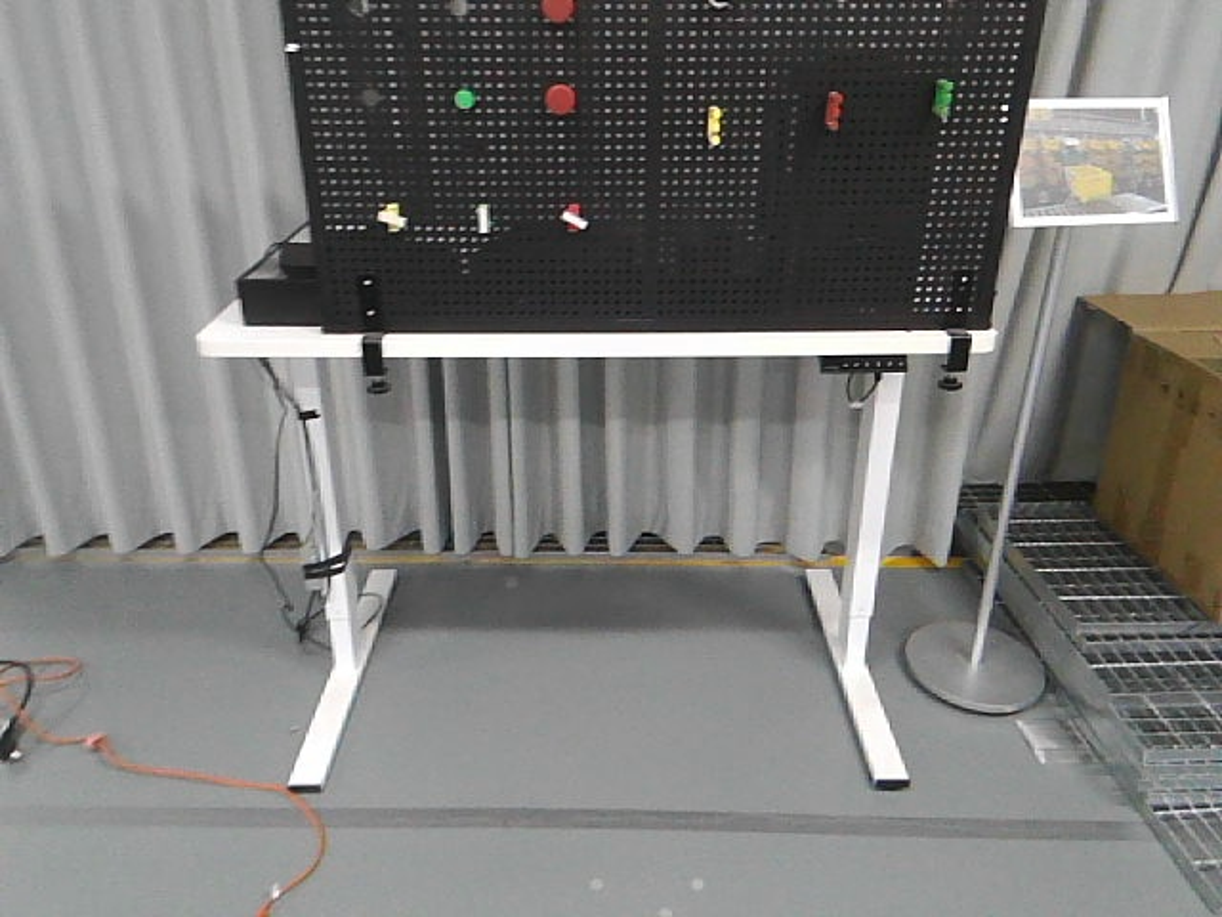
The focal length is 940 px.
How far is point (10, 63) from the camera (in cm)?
188.3
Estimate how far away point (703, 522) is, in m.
2.335
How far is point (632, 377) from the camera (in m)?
2.164
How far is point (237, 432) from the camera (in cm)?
226.0
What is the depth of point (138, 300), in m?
2.165
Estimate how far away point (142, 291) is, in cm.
212.6
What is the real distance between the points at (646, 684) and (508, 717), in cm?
28.8
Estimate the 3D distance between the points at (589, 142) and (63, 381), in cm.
163.3
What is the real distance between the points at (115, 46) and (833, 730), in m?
2.026
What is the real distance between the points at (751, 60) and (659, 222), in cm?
24.1
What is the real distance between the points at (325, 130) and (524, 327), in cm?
38.3
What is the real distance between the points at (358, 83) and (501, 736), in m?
1.209
